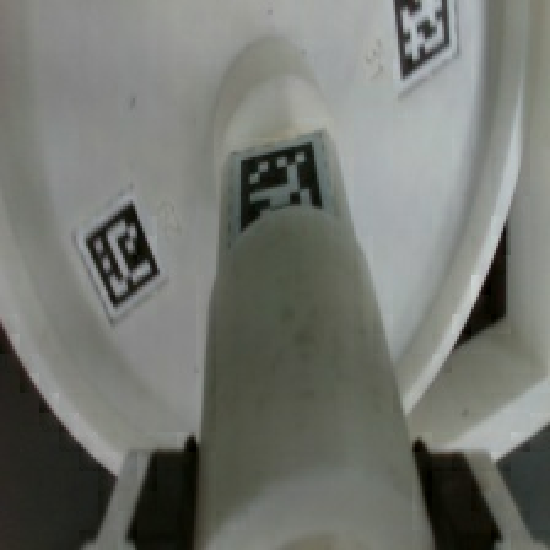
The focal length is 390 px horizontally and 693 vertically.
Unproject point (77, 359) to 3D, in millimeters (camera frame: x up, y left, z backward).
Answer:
(-20, 81, -157)

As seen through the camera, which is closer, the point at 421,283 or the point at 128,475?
the point at 128,475

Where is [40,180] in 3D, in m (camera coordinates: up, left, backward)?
(0.018, 0.083, -0.136)

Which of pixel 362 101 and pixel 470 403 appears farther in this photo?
pixel 470 403

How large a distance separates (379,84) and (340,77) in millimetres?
16

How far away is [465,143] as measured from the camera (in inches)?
6.36

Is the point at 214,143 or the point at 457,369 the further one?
the point at 457,369

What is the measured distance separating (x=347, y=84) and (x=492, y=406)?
0.117m

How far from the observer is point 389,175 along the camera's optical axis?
0.161 metres

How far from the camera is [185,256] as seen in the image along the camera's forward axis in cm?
15.5

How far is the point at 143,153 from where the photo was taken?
140 mm

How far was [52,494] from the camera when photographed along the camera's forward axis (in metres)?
0.184

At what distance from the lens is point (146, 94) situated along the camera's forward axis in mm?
135

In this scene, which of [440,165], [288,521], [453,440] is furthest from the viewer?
[453,440]

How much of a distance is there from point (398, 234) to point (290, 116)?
0.218ft

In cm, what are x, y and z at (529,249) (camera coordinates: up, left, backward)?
(0.5, -10.7, -16.7)

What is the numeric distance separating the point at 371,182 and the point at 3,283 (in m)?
0.142

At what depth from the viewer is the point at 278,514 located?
2.44 inches

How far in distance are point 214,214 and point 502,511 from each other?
111 mm

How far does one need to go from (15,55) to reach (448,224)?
168mm

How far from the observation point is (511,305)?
187mm

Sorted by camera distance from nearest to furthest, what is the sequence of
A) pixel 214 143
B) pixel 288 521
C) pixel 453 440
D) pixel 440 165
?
pixel 288 521
pixel 214 143
pixel 440 165
pixel 453 440

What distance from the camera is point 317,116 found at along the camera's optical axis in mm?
133
